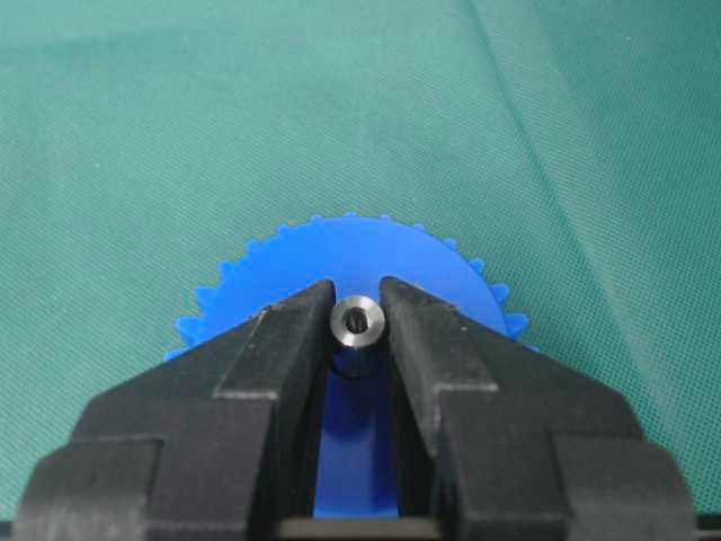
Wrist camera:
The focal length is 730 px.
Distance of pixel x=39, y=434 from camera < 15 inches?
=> yes
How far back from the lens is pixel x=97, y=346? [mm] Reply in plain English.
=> The distance between the lens and pixel x=97, y=346 is 178 millimetres.
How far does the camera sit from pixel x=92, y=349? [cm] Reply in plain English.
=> The depth of pixel x=92, y=349 is 17.8 centimetres.
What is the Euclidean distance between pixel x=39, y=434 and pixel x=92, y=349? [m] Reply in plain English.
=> The direct distance between pixel x=39, y=434 and pixel x=92, y=349 works out to 0.023 metres.
